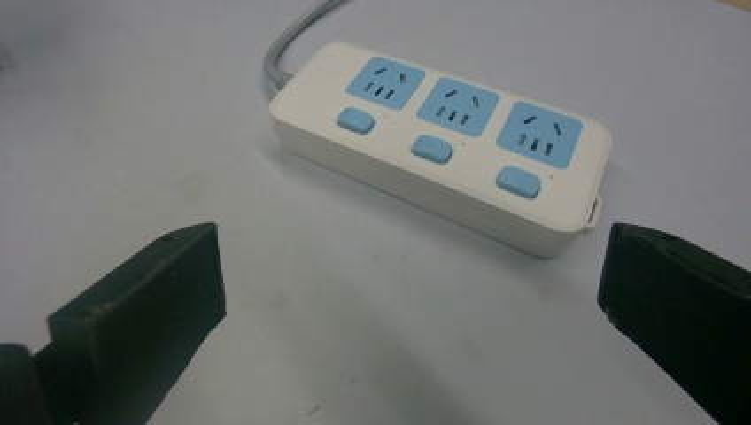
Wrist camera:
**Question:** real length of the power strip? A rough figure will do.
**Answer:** 17 centimetres.

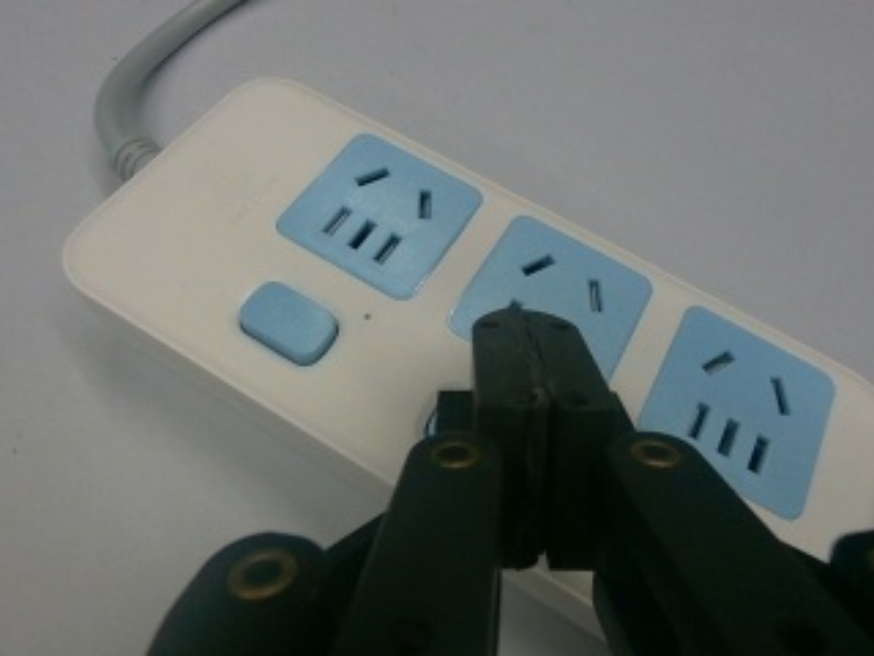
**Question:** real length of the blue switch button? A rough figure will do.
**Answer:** 2 centimetres.

